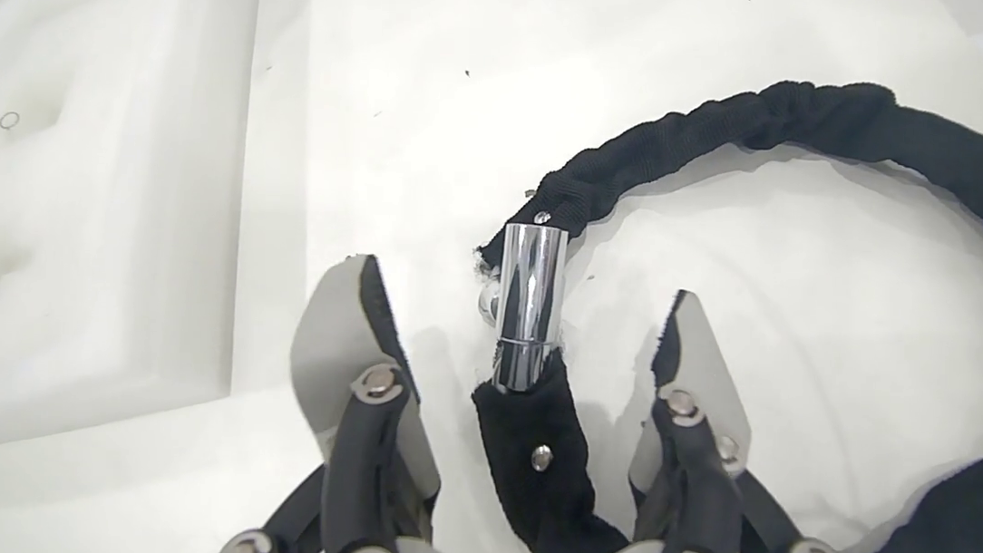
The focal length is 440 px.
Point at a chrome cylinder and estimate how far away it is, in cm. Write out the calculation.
Pixel: (528, 303)
Edge pixels: (521, 392), (537, 224)
Size in the image = √((537 − 521)² + (392 − 224)²) = 169 px
Actual size ≈ 4.5 cm
Depth = focal length × actual size / size in the image = 440 × 4.5 / 169 = 11.7 cm
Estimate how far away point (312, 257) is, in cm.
17.9
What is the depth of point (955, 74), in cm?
17.4
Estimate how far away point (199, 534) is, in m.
0.143
